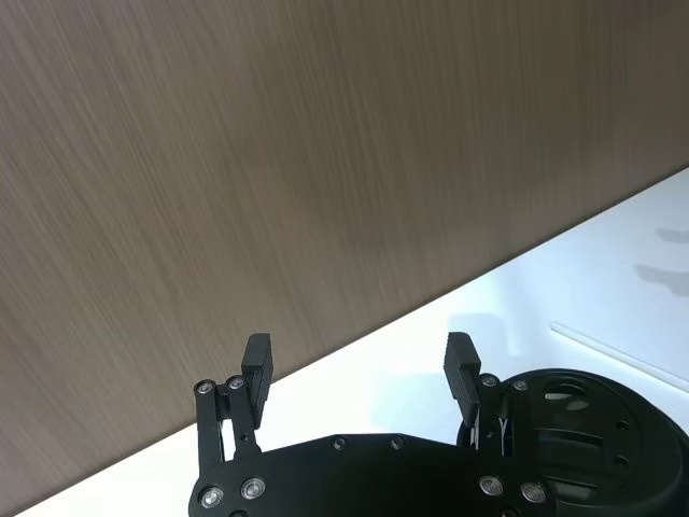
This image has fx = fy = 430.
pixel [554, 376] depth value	19.1 centimeters
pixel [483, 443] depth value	12.9 centimeters
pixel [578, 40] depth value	45.4 centimeters
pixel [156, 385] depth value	36.8 centimeters
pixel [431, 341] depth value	40.9 centimeters
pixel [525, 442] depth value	12.5 centimeters
